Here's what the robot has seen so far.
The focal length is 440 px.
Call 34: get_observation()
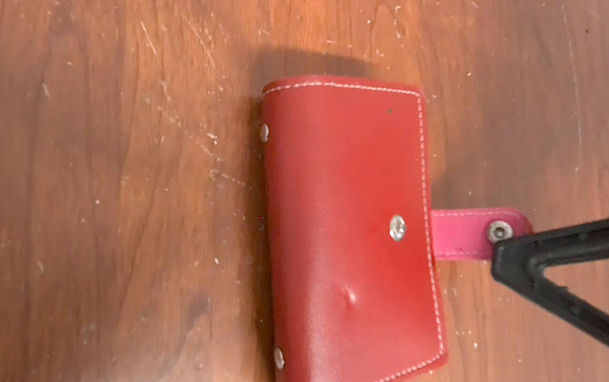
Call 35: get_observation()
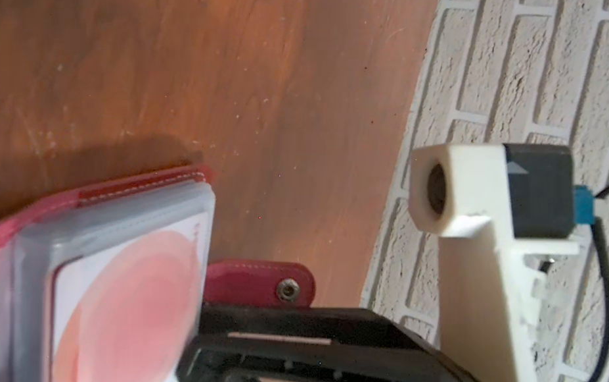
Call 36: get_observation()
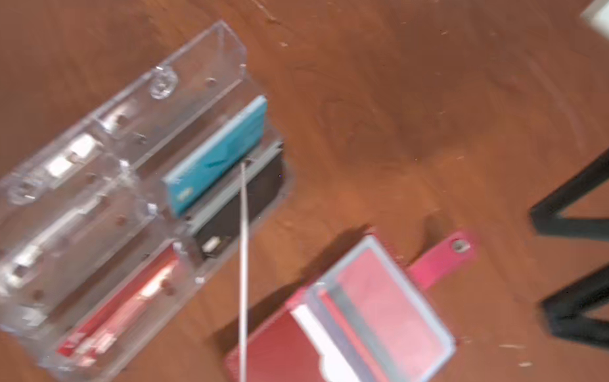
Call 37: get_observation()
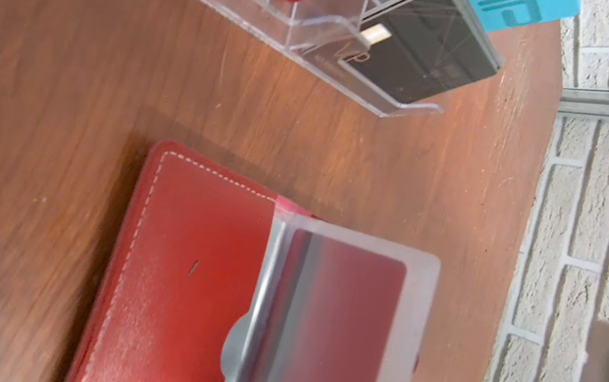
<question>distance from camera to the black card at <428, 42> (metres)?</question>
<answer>Around 0.176 m.</answer>
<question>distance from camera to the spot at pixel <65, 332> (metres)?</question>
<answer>0.113 m, roughly.</answer>
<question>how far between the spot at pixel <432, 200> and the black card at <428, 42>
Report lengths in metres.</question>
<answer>I get 0.188 m.</answer>
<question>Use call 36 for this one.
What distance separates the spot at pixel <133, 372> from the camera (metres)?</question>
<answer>Maybe 0.286 m.</answer>
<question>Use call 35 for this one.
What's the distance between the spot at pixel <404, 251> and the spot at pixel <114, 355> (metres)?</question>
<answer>About 0.580 m apart.</answer>
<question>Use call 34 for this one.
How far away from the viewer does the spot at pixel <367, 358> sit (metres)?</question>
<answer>I'd estimate 0.159 m.</answer>
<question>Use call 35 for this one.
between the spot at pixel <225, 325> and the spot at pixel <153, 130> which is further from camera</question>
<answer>That's the spot at pixel <225, 325>.</answer>
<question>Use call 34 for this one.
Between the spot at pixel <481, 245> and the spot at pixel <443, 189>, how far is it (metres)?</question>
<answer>Around 0.041 m, point to point.</answer>
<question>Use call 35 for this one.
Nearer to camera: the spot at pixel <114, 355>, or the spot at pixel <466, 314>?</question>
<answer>Going with the spot at pixel <114, 355>.</answer>
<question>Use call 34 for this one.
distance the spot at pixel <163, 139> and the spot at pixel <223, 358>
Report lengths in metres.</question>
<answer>Straight line: 0.071 m.</answer>
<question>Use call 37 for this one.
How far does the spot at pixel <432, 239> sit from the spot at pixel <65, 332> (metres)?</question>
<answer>About 0.302 m, straight-line.</answer>
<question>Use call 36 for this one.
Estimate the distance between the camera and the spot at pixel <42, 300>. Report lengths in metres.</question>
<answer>The depth is 0.234 m.</answer>
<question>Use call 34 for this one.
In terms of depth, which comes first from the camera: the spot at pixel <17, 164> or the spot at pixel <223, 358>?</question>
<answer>The spot at pixel <17, 164> is nearer the lens.</answer>
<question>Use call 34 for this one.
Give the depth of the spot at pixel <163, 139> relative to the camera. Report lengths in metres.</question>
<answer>I'd estimate 0.139 m.</answer>
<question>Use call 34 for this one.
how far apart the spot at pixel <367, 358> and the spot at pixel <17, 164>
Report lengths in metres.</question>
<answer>roughly 0.126 m</answer>
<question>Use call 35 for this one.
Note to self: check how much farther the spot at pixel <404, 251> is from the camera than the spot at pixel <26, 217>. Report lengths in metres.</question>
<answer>Roughly 0.569 m farther from the camera.</answer>
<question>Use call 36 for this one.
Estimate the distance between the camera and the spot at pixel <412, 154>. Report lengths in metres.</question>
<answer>About 0.410 m.</answer>
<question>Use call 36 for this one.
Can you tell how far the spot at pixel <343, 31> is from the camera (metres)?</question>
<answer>Approximately 0.425 m.</answer>
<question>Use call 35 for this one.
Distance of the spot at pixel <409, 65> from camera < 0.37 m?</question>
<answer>no</answer>
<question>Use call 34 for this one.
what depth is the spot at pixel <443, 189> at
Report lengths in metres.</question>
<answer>About 0.240 m.</answer>
